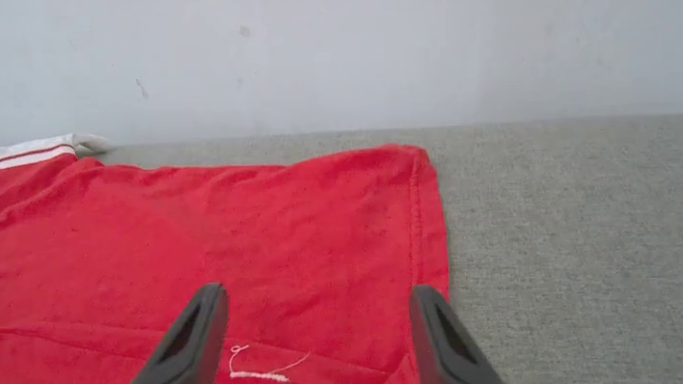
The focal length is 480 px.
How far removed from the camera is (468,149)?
34.3 cm

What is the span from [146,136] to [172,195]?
0.877 feet

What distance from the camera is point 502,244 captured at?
0.249m

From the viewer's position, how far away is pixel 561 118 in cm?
48.2

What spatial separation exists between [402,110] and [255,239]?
11.01 inches

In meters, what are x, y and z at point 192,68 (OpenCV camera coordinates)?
(-0.149, -0.123, 0.483)

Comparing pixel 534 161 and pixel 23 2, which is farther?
pixel 23 2

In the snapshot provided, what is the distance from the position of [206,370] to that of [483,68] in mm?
431

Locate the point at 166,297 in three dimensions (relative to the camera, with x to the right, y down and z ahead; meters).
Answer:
(-0.086, 0.052, 0.226)

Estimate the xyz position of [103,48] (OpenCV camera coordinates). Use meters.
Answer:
(-0.237, -0.143, 0.477)

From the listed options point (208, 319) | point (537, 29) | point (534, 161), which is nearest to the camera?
point (208, 319)

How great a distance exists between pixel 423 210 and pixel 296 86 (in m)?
0.261

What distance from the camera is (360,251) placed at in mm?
246

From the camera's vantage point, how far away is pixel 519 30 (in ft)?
1.427

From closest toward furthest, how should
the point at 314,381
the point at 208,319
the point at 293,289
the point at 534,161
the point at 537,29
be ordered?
the point at 208,319 < the point at 314,381 < the point at 293,289 < the point at 534,161 < the point at 537,29

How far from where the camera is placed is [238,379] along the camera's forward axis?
18.4cm

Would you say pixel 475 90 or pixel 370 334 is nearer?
pixel 370 334

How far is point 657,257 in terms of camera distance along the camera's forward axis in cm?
23.7

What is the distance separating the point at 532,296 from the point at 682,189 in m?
0.137

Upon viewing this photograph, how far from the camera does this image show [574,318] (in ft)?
0.681

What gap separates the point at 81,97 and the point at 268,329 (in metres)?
0.429

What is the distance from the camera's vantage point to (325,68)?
0.472 m
